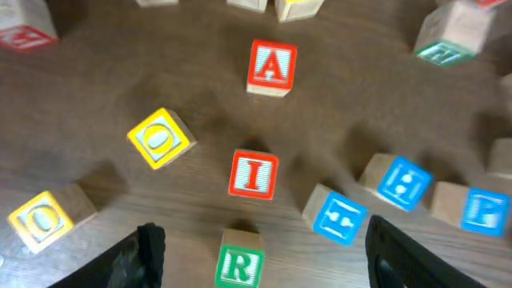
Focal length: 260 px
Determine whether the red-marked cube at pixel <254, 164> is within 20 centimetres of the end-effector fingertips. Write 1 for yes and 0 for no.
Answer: 1
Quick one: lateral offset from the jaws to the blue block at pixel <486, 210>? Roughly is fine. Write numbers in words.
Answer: Right: sixteen centimetres
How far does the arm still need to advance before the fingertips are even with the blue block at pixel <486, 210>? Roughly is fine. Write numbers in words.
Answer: Seven centimetres
